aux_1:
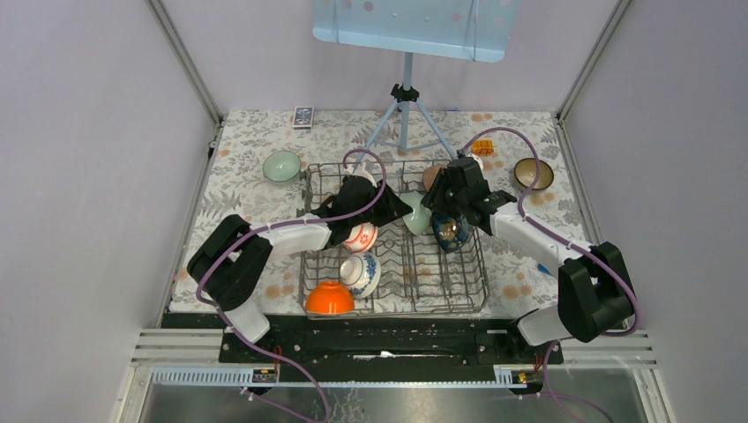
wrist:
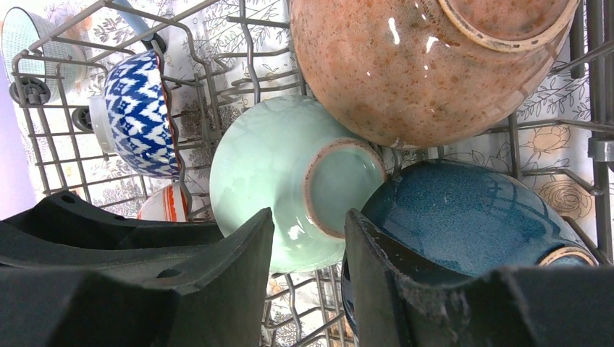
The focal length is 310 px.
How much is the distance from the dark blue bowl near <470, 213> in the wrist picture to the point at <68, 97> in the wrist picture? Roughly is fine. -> 539 millimeters
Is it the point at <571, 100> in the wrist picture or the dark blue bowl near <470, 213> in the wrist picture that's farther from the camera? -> the point at <571, 100> in the wrist picture
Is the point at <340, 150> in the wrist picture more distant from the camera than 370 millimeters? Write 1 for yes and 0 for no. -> 0
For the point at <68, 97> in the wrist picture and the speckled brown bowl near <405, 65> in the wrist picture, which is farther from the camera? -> the point at <68, 97> in the wrist picture
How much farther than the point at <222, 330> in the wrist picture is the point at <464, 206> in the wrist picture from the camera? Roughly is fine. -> 62 millimeters
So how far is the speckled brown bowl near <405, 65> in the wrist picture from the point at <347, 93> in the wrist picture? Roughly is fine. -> 28 millimeters
